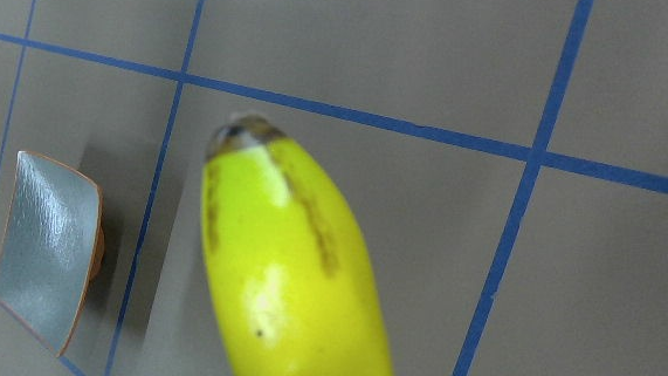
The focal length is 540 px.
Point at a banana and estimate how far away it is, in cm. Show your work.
Location: (295, 296)
Edge pixels: (221, 335), (378, 300)
Size in pixels = sqrt((378 - 221)^2 + (335 - 300)^2) = 161 px
Physical size: about 4.1 cm
Distance from the camera = focal length * physical size / size in pixels = 540 * 4.1 / 161 = 13.8 cm
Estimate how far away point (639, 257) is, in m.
0.339
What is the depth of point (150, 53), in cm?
66.1
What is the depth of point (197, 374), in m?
0.575
